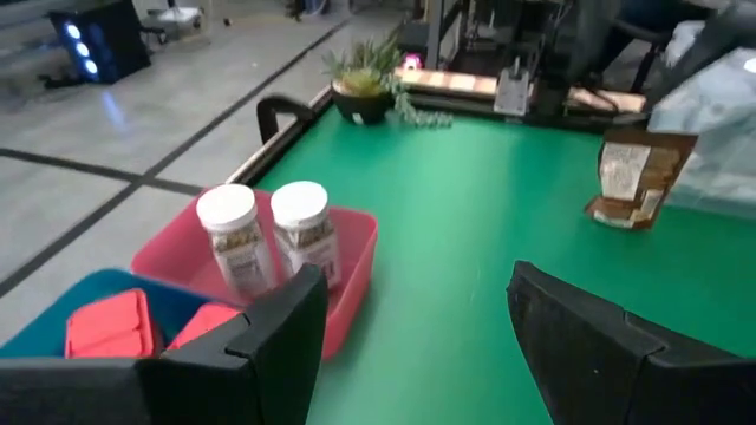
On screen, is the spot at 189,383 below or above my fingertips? below
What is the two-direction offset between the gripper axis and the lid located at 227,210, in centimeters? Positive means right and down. -13.8, 4.8
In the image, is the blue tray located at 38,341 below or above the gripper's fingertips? below
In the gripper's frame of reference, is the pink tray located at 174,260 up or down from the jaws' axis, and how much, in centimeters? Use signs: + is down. 10.7
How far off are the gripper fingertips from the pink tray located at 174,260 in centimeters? 32.3
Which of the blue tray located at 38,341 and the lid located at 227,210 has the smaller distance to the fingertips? lid
